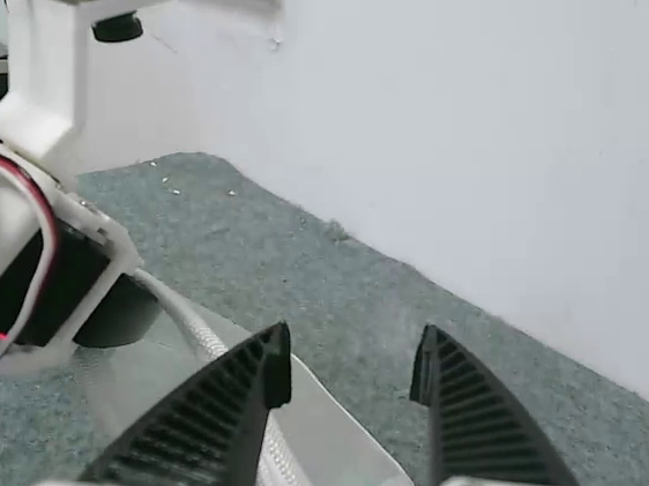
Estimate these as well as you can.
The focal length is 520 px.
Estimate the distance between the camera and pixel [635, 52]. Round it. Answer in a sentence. As far as I can tell, pixel [635, 52] is 38 centimeters from the camera.
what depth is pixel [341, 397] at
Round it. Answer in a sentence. From the lens, pixel [341, 397] is about 38 centimeters away.
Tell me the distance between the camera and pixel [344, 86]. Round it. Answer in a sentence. Pixel [344, 86] has a depth from the camera of 56 centimeters.
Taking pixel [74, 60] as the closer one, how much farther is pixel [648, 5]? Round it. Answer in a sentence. The extra depth of pixel [648, 5] over pixel [74, 60] is 24 centimeters.
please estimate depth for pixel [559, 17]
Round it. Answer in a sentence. The depth at pixel [559, 17] is 41 centimeters.
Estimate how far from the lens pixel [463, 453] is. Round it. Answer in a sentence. Along the camera's viewing axis, pixel [463, 453] is 8 centimeters out.
